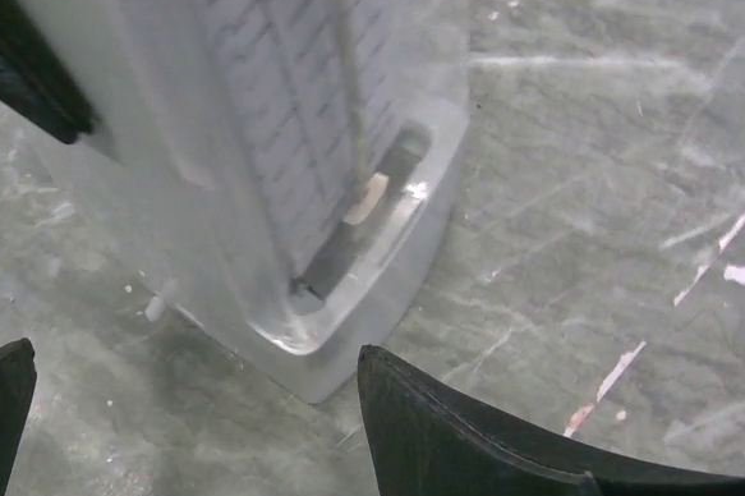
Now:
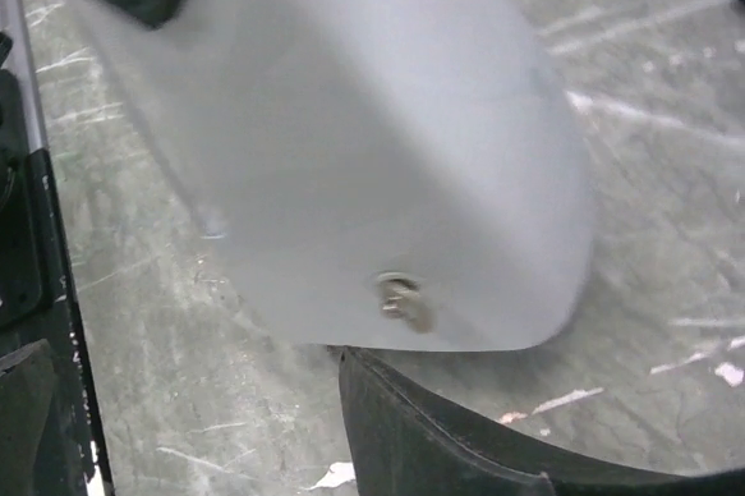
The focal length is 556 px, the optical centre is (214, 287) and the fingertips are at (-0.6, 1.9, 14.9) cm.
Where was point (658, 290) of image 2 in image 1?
[631, 220]
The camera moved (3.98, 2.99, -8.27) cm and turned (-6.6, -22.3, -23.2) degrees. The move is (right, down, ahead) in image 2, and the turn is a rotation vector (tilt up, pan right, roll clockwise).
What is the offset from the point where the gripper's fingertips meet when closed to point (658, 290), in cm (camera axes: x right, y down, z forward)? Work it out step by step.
In image 1: (631, 220)
Lens distortion: small
With the camera's turn undone = (631, 220) rotated by (6.6, 22.3, 23.2) degrees = (1145, 427)
Disparity in x = 1145 − 658 = 487 px
Pixels from centre = 1145 − 214 = 931 px
Depth = (focal length × move right − pixels from centre × move ahead) / disparity = (556 × 3.98 − 931 × (-8.27)) / 487 = (2212.88 − (-7699.37)) / 487 = 9912.25 / 487 = 20.4 cm
Right of the camera ≈ 16.5 cm
Down from the camera ≈ 0.1 cm
Offset = (right, down, depth) − fingertips = (16.5, 0.1, 20.4) − (-0.6, 1.9, 14.9) = (17.1, -1.8, 5.5) cm
Between the fingers? no
